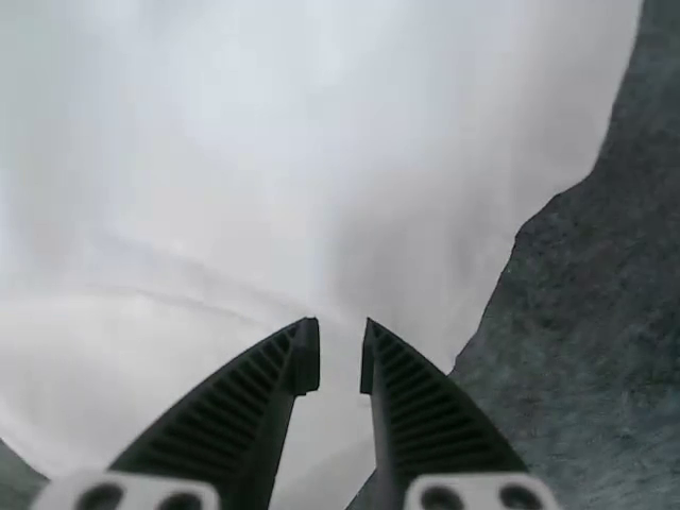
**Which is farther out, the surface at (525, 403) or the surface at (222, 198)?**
the surface at (525, 403)

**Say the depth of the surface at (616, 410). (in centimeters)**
about 17.2 cm

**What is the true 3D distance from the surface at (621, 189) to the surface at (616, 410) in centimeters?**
about 8.0 cm

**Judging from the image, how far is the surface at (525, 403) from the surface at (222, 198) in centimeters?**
about 12.3 cm

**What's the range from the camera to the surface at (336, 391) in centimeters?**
about 16.3 cm

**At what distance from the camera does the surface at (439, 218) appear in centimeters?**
about 14.7 cm

